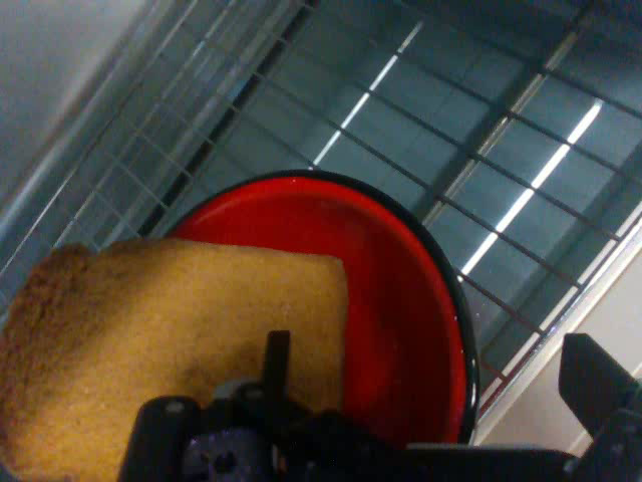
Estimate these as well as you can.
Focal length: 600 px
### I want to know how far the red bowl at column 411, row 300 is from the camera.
approximately 24cm

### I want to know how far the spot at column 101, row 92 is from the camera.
approximately 40cm

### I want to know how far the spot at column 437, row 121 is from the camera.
approximately 34cm

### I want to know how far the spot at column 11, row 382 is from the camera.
approximately 23cm

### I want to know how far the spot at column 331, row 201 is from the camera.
approximately 24cm

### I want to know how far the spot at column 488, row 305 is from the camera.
approximately 28cm

